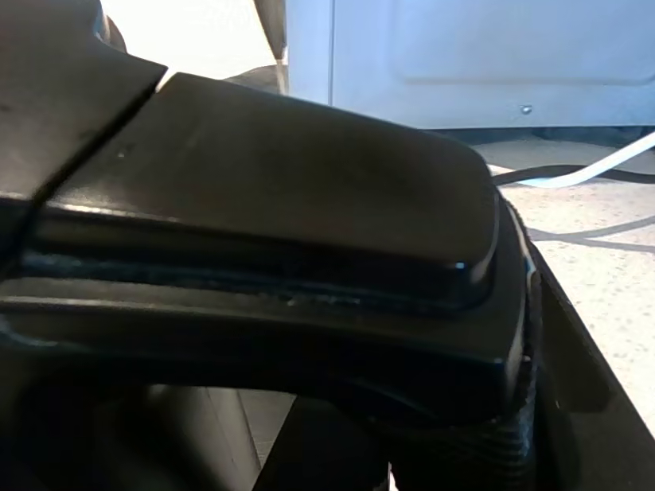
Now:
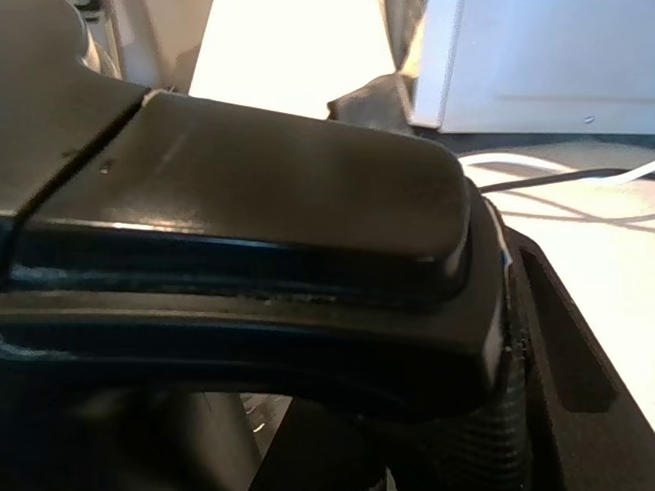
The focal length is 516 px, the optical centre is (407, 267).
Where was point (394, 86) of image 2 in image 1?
[273, 77]
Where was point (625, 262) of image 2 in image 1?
[590, 292]
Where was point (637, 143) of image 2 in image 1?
[587, 139]
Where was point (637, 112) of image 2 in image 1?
[586, 99]
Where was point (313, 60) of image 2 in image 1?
[172, 54]
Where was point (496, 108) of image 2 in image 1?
[403, 97]
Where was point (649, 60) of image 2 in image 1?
[596, 27]
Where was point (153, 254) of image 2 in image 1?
on the gripper
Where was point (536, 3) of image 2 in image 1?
out of view
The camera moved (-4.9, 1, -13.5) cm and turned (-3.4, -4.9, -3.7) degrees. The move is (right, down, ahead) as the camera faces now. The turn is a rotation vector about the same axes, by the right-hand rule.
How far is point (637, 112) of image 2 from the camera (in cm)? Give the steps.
Same point in image 1: (586, 99)
Lens distortion: small
Corrected for the turn = (586, 99) rotated by (3.4, 4.9, 3.7) degrees = (654, 72)
Parallax in y = 72 - 112 = -40 px
Pixels from centre = 72 - 267 = -195 px
Depth = (focal length × move down - pixels from centre × move ahead) / parallax = (516 × 1 - (-195) × (-13.5)) / (-40) = (516 - 2632.5) / (-40) = -2116.5 / (-40) = 52.9 cm
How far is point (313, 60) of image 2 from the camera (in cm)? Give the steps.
Same point in image 1: (172, 54)
Lens distortion: small
Corrected for the turn = (172, 54) rotated by (3.4, 4.9, 3.7) degrees = (233, 12)
Parallax in x = 233 - 313 = -80 px
Pixels from centre = 233 - 407 = -174 px
Depth = (focal length × move right - pixels from centre × move ahead) / parallax = (516 × (-4.9) - (-174) × (-13.5)) / (-80) = (-2528.4 - 2349) / (-80) = -4877.4 / (-80) = 61.0 cm
